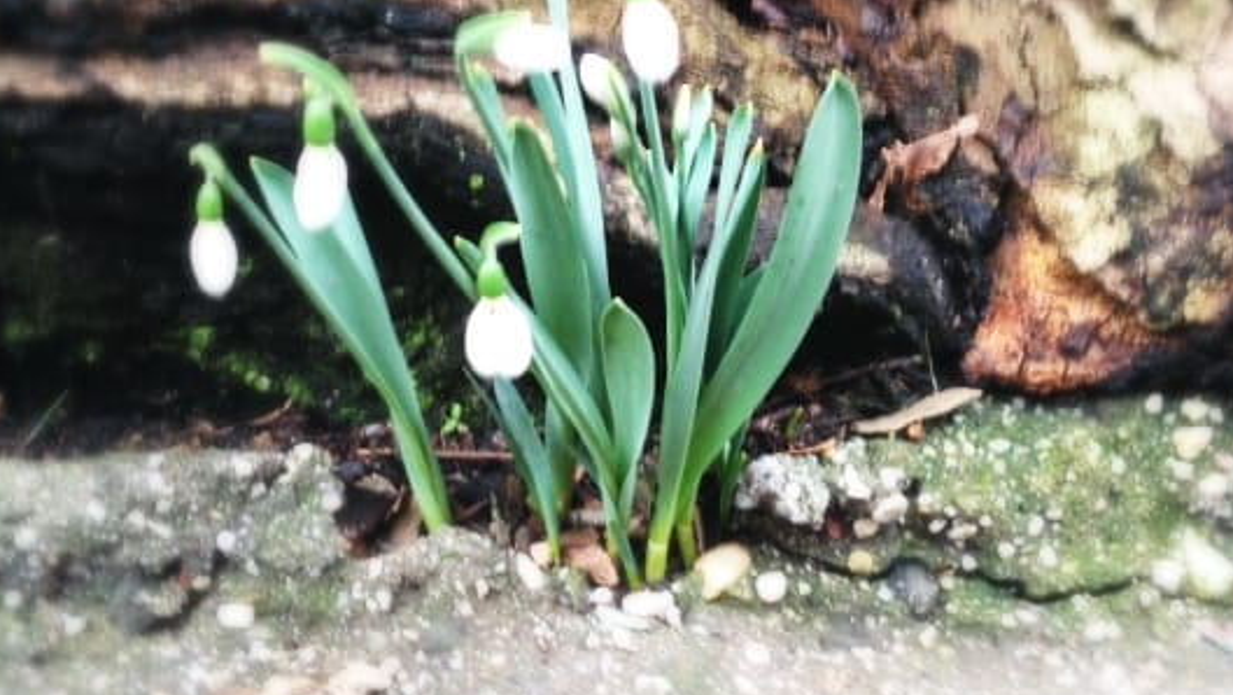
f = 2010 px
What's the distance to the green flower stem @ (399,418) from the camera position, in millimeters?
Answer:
roughly 407 mm
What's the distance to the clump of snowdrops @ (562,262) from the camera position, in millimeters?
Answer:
roughly 388 mm
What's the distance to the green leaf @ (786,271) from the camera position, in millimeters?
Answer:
roughly 392 mm
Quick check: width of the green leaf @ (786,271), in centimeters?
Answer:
roughly 1.2 cm
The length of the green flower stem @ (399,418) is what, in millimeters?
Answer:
roughly 93 mm
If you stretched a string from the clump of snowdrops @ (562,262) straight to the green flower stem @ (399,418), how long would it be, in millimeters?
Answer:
roughly 50 mm
